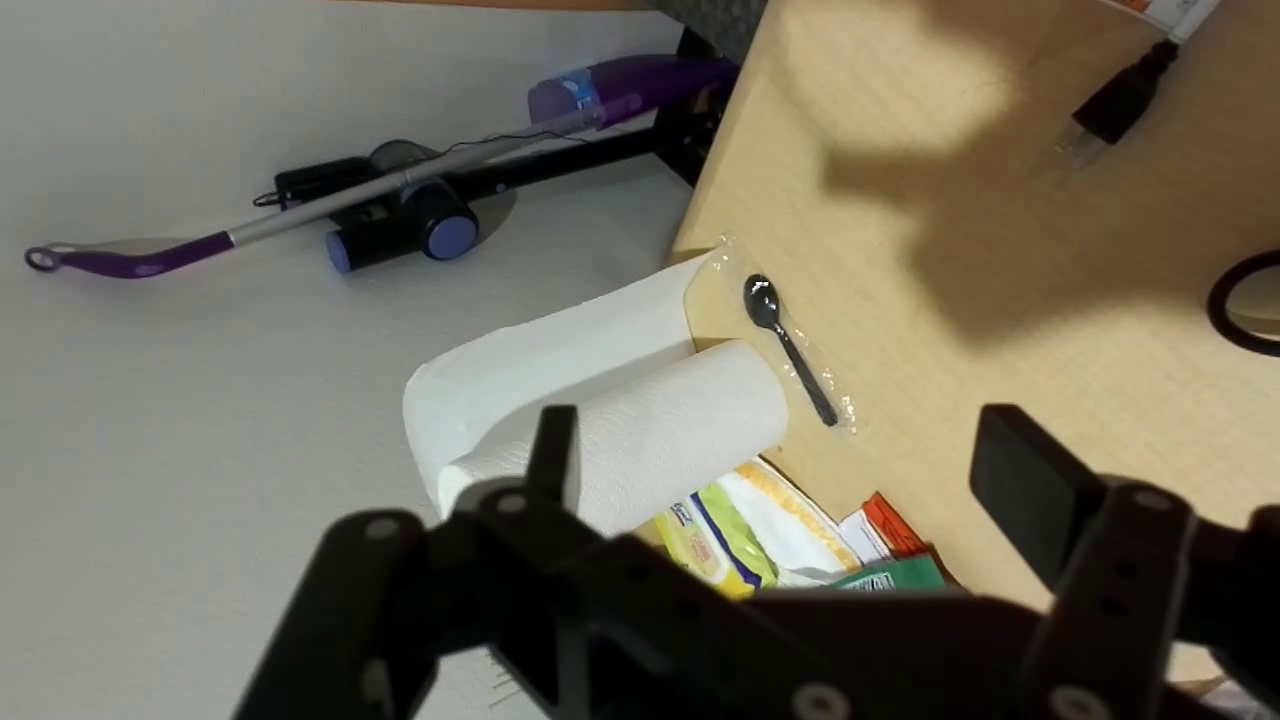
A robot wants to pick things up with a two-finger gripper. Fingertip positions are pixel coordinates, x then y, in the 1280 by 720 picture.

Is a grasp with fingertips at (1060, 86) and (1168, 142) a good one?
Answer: Yes

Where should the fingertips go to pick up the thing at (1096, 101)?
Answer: [[1097, 65], [1174, 116]]

